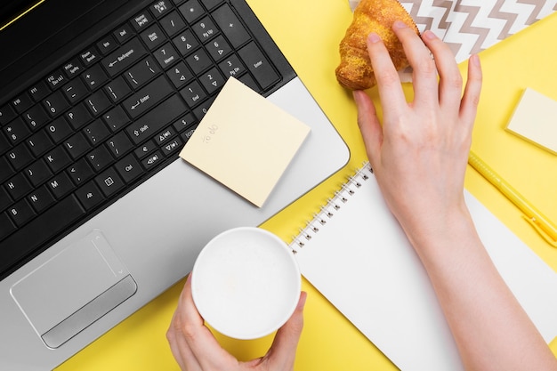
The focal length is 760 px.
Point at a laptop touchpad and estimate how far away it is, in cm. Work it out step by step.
Position in the image: (73, 289)
Opposite edges: (28, 319), (117, 259)
Apparent span = √((117 - 28)² + (319 - 259)²) = 107 px
Actual span ≈ 8.5 cm
Distance = focal length · actual span / apparent span = 760 · 8.5 / 107 = 60.4 cm
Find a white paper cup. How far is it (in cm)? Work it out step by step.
Position in the image: (246, 283)
Opposite edges: (243, 339), (249, 227)
Apparent span = √((249 - 243)² + (339 - 227)²) = 112 px
Actual span ≈ 8.0 cm
Distance = focal length · actual span / apparent span = 760 · 8.0 / 112 = 54.3 cm
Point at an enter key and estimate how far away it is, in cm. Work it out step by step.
Position in the image: (147, 97)
Opposite edges: (126, 111), (168, 83)
Apparent span = √((168 - 126)² + (111 - 83)²) = 50 px
Actual span ≈ 3.9 cm
Distance = focal length · actual span / apparent span = 760 · 3.9 / 50 = 59.3 cm
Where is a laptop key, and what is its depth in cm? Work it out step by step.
Position in the image: (156, 119)
Opposite edges: (130, 137), (182, 101)
Apparent span = √((182 - 130)² + (137 - 101)²) = 63 px
Actual span ≈ 4.9 cm
Distance = focal length · actual span / apparent span = 760 · 4.9 / 63 = 59.1 cm
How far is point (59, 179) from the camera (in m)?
0.588
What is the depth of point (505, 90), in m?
0.645
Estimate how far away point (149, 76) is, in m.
0.590
